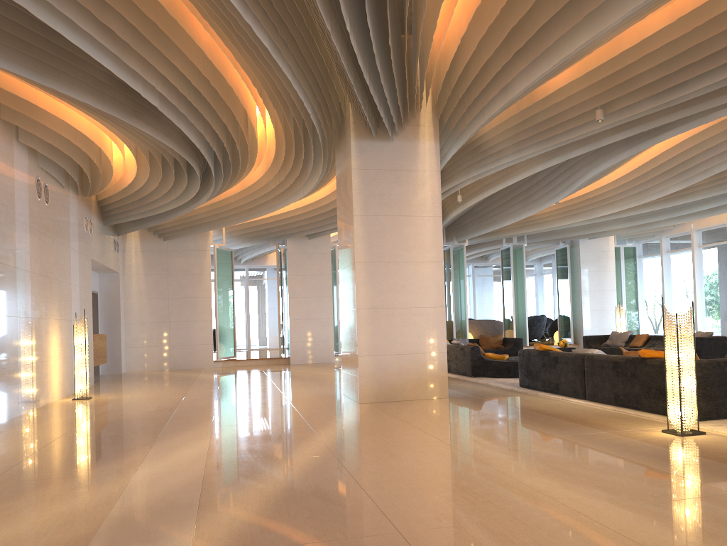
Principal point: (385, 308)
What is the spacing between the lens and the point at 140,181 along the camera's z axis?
1211cm

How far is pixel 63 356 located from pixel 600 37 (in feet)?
30.8

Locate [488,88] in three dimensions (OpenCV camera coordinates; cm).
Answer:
(119, -256, 732)

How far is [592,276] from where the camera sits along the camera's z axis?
20026mm

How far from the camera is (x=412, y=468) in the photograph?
4.50 meters

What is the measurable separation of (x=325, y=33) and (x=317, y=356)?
1267 centimetres

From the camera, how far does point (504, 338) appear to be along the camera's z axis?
53.1 ft

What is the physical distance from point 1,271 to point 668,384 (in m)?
7.67

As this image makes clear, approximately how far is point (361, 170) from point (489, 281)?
19.6 m

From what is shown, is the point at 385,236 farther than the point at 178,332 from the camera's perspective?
No

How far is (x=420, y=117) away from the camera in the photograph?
28.5ft

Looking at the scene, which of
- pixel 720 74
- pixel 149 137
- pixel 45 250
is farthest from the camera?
pixel 45 250

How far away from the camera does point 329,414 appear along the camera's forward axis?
24.5 ft

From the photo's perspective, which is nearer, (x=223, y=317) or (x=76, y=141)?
(x=76, y=141)

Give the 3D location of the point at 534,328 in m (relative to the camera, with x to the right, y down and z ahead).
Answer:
(5.48, 0.71, 23.16)

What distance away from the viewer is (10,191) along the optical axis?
322 inches

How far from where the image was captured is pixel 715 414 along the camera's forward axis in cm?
600

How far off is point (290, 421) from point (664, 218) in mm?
12935

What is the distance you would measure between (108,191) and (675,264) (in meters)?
16.2

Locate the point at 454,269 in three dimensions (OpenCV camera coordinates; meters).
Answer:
(2.19, -1.28, 20.07)

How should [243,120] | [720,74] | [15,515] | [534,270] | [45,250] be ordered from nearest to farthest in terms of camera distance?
1. [15,515]
2. [720,74]
3. [243,120]
4. [45,250]
5. [534,270]

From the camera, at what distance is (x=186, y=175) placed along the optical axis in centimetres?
1089

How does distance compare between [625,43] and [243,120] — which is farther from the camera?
[243,120]
